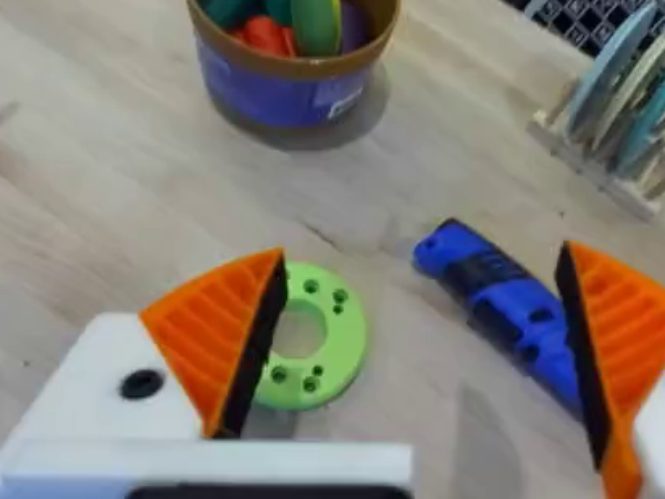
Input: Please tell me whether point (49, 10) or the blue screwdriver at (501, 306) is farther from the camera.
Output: point (49, 10)
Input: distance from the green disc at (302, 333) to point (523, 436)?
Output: 15.6 centimetres
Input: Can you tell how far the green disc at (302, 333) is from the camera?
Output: 37.5 centimetres
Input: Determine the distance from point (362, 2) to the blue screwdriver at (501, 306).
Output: 23.9 centimetres
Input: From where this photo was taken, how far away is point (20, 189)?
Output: 39.4 centimetres
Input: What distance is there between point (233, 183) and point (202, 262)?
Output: 6.2 centimetres
